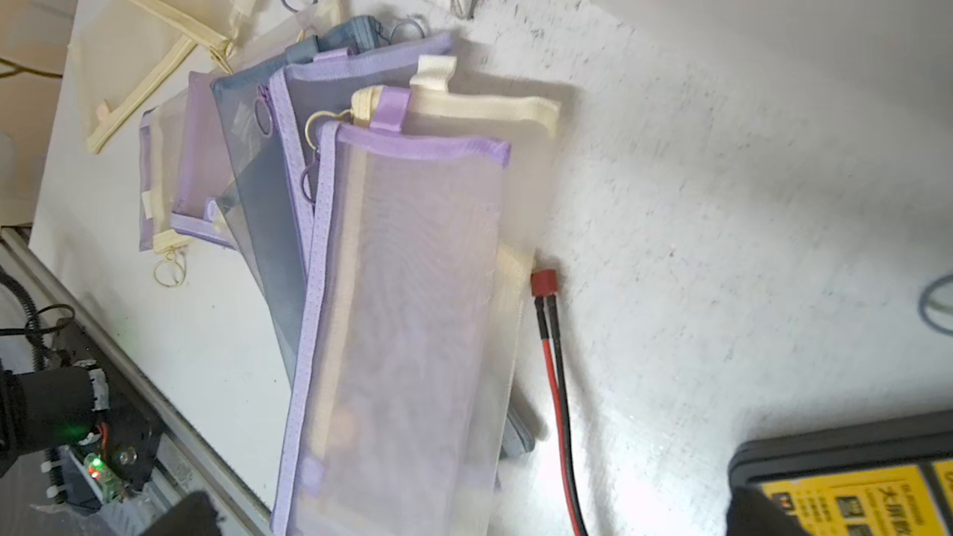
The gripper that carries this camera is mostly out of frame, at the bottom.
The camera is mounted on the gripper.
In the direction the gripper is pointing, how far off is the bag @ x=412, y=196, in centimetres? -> 20.5 centimetres.
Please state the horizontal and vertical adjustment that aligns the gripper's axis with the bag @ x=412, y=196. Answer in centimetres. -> Left: 3.0 centimetres; down: 2.2 centimetres.
